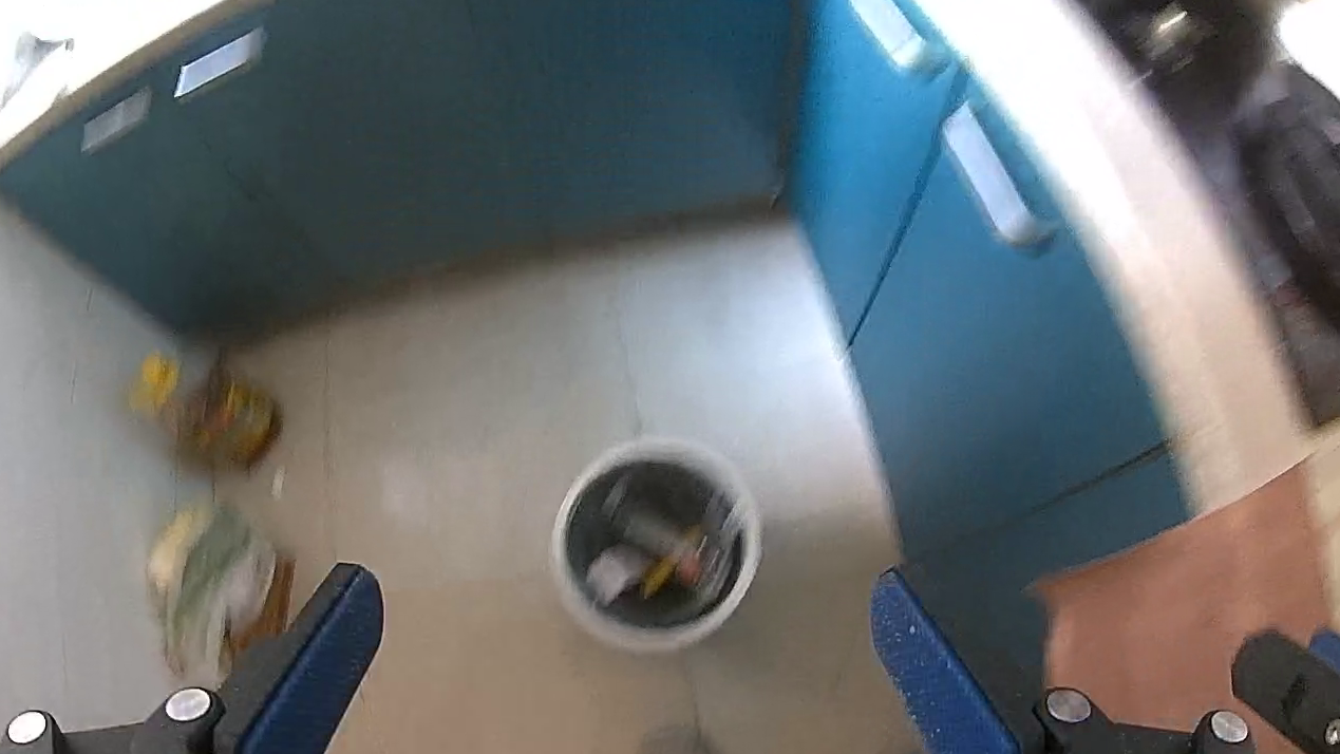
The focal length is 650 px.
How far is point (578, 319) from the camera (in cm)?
115.3
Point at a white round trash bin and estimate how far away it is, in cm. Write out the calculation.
Location: (684, 486)
Edges: (607, 643), (704, 448)
Size in the image = sqrt((704 - 607)**2 + (643 - 448)**2) = 218 px
Real size ~ 25.6 cm
Depth = focal length * real size / size in the image = 650 * 25.6 / 218 = 76.3 cm
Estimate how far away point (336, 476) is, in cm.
108.6
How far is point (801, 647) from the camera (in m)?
0.91
